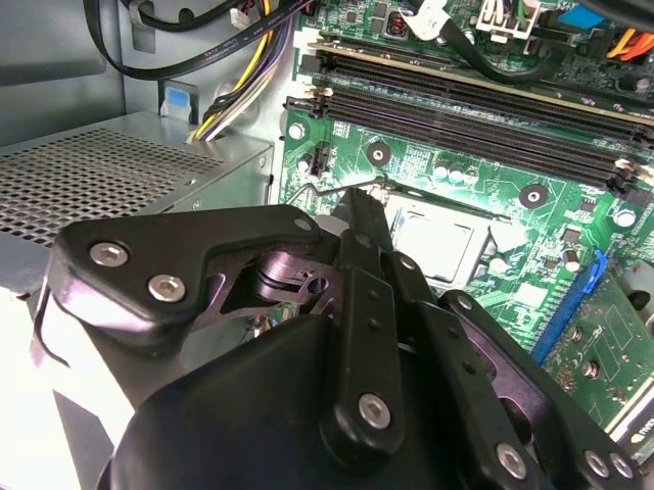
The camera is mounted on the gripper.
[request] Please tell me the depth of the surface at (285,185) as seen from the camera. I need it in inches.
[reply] About 8.8 in.
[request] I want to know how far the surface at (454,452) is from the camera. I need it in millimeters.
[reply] Close to 69 mm.
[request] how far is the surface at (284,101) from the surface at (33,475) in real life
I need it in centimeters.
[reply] roughly 19.3 cm
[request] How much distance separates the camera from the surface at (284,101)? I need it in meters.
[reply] It's about 0.213 m away.
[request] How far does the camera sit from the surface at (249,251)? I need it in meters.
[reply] It's about 0.098 m away.
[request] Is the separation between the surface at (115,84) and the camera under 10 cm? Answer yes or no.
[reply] No.
